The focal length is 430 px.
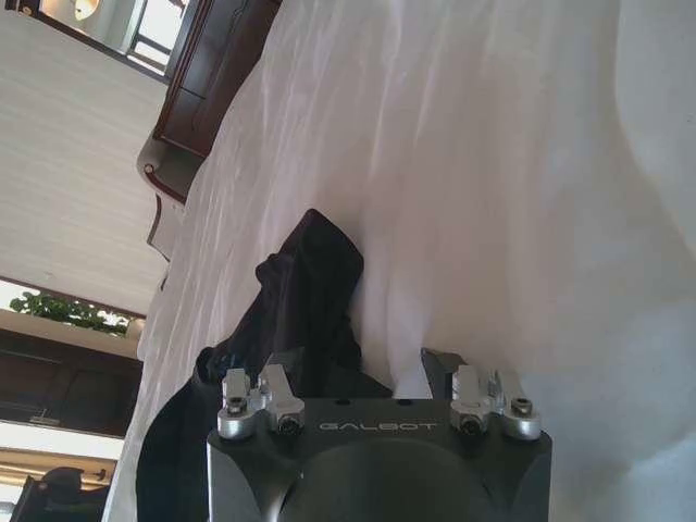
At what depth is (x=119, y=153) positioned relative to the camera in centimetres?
331.7

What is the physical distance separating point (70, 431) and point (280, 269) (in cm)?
479.5

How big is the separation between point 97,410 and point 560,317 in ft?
16.789

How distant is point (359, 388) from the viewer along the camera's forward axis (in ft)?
0.768

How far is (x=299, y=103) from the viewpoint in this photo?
0.569 m

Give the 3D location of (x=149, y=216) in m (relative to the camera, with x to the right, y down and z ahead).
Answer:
(-1.679, -0.422, 3.686)

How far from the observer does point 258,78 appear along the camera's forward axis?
1.016 m

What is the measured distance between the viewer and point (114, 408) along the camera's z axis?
14.499 ft

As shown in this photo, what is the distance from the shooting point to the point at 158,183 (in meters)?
2.756

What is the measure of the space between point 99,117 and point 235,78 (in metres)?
1.221

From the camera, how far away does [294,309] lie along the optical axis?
287mm

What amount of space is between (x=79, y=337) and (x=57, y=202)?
191.3 cm

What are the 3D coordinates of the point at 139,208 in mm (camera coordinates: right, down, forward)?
(-1734, -489, 3621)

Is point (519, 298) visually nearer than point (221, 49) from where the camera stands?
Yes

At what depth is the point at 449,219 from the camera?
233 millimetres

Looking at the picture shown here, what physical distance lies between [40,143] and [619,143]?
3945 mm

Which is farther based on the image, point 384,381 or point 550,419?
point 384,381

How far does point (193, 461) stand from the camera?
411 millimetres

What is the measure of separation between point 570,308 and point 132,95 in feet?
11.692

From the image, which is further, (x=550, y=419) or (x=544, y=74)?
(x=544, y=74)

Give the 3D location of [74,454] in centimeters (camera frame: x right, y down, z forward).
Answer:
(-277.5, 195.2, 436.9)

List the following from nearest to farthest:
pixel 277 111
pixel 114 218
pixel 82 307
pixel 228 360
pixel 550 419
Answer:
1. pixel 550 419
2. pixel 228 360
3. pixel 277 111
4. pixel 114 218
5. pixel 82 307

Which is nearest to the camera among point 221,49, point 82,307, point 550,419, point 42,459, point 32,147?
point 550,419
